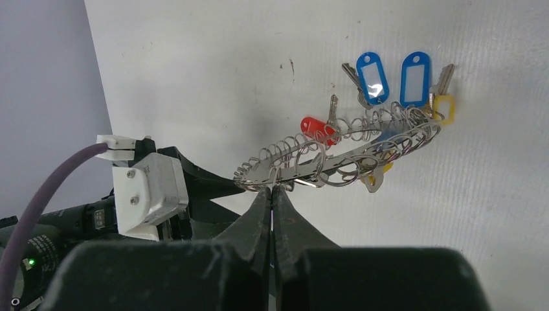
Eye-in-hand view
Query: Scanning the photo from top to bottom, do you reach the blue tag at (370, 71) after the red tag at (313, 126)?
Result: No
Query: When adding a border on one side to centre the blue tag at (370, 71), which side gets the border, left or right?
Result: Right
